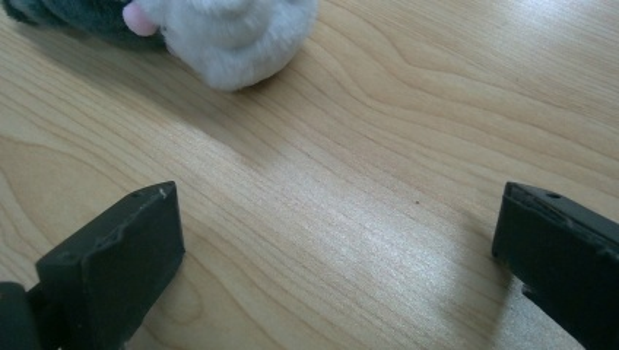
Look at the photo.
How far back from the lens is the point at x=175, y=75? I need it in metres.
About 0.129 metres from the camera.
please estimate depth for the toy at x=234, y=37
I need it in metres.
It's about 0.090 metres away.
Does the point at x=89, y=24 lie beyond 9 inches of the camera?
no
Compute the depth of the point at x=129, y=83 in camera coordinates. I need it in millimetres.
Somewhere near 127 millimetres.
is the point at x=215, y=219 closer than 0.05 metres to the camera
no
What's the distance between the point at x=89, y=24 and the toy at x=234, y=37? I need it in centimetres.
They're about 6.0 centimetres apart.
